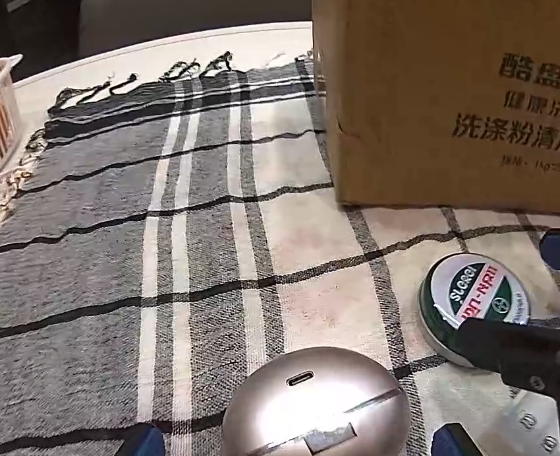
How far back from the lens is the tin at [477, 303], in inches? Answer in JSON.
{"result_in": 5.7}
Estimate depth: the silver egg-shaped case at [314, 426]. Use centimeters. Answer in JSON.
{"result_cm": 10.7}
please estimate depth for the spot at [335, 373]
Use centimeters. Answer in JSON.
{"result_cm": 12.0}
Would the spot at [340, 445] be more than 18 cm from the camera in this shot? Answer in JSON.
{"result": false}
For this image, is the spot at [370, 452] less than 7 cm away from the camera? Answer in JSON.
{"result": false}
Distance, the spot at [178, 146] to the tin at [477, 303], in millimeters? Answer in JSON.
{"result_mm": 214}
